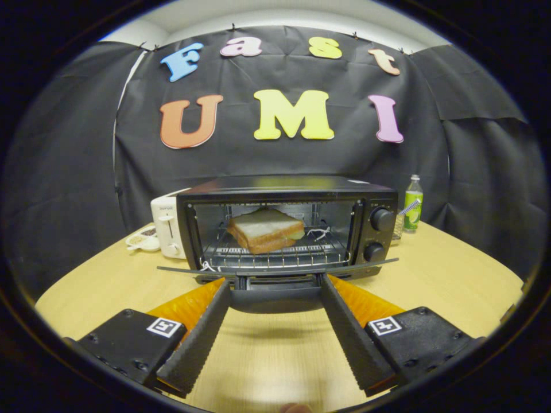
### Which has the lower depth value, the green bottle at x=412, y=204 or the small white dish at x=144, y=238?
green bottle

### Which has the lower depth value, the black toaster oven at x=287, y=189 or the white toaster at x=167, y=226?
black toaster oven

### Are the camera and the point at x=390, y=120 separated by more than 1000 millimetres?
No

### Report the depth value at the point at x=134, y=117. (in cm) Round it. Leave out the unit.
65

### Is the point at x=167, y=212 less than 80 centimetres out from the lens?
Yes

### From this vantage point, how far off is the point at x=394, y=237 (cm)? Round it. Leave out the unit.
42

